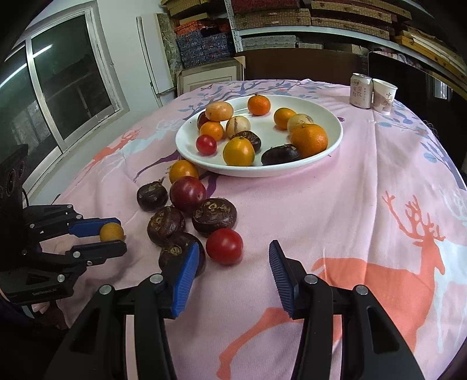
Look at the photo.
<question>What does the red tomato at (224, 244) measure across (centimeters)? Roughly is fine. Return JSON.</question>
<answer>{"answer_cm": 3}</answer>
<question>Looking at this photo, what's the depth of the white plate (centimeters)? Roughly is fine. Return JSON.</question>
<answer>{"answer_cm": 26}</answer>
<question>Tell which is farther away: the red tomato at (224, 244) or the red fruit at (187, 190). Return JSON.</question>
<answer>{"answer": "red fruit"}</answer>
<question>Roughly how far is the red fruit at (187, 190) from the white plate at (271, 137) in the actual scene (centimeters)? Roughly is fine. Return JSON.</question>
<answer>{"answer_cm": 16}</answer>
